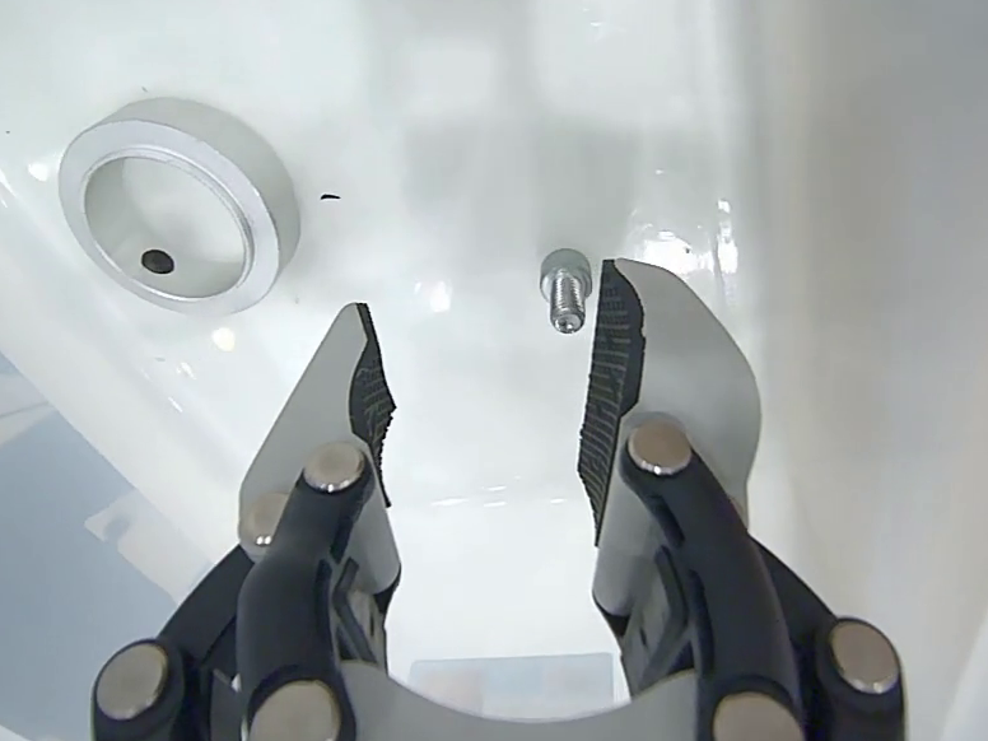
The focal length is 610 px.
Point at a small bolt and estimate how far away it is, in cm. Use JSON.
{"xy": [564, 293], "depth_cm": 14.0}
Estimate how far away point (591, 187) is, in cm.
13.6
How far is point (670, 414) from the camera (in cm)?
9.3
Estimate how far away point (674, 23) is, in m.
0.113
